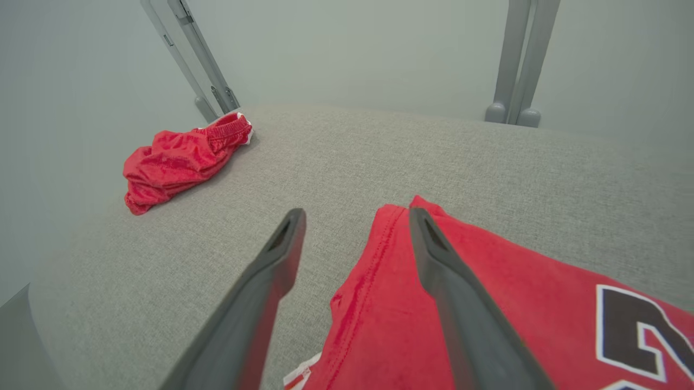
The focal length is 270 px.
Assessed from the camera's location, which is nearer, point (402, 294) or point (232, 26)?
point (402, 294)

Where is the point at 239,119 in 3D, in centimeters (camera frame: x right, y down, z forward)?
(-15.6, -10.8, 38.9)

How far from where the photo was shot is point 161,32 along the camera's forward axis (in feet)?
2.90

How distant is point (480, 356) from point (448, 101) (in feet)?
2.28

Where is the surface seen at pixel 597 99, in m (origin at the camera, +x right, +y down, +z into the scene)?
(0.477, -0.180, 0.493)

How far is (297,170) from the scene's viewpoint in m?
0.34

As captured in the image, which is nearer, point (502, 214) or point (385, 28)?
point (502, 214)

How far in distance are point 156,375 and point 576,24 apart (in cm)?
74.2

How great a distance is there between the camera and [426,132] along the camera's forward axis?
14.13 inches

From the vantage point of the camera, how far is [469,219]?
24.1 centimetres

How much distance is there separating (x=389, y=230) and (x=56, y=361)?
378 millimetres

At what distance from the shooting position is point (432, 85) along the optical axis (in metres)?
0.65

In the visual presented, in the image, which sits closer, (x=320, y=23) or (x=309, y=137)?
(x=309, y=137)

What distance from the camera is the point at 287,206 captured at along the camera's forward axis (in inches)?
11.90

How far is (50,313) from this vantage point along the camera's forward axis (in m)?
0.30

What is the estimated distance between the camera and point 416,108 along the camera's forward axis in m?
0.72

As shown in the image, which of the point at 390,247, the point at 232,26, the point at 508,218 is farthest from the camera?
the point at 232,26

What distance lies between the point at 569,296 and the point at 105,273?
0.45 m

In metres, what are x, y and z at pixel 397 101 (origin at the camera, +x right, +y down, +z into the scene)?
(0.138, -0.255, 0.738)

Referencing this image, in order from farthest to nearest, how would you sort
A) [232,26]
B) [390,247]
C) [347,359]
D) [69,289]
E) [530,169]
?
1. [232,26]
2. [69,289]
3. [530,169]
4. [390,247]
5. [347,359]

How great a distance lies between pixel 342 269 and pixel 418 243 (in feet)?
0.49

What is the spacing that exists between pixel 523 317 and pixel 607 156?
240mm

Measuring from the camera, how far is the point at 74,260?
0.34 m
